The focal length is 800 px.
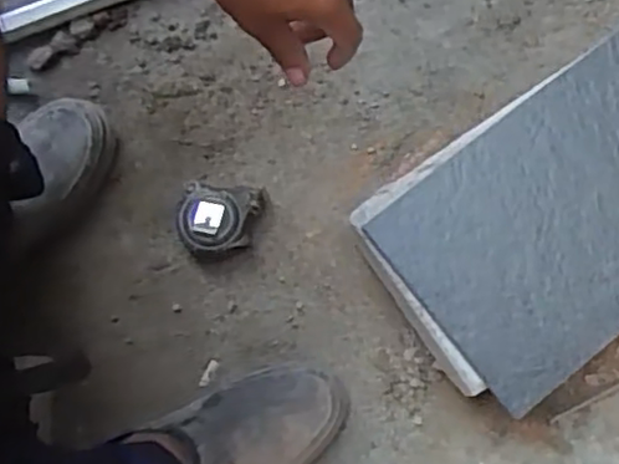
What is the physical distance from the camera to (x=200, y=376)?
791 millimetres

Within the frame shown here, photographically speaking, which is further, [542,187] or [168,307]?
[168,307]

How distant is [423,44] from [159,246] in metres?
0.354

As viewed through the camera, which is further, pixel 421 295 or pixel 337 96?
pixel 337 96

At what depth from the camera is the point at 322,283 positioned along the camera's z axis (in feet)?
2.653

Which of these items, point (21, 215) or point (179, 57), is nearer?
point (21, 215)

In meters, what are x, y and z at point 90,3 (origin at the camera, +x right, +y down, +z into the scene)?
(-0.231, -0.242, 0.860)

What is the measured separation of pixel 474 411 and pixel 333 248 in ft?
0.698

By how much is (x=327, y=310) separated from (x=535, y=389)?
219 millimetres

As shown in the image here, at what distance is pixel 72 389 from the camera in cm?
79.0

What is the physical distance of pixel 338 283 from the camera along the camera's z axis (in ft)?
2.651

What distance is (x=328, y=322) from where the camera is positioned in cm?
80.1

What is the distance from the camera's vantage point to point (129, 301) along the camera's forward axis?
0.816 metres

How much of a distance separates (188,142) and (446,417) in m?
0.384

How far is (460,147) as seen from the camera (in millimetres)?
743

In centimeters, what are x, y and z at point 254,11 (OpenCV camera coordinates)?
(-3.4, -13.5, 49.1)

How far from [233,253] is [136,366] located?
0.476 feet

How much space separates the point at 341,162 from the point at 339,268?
10.9cm

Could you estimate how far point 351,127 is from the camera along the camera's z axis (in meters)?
0.834

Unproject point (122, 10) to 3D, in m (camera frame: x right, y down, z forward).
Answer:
(-0.199, -0.236, 0.866)

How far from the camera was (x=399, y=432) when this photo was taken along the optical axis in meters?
0.775
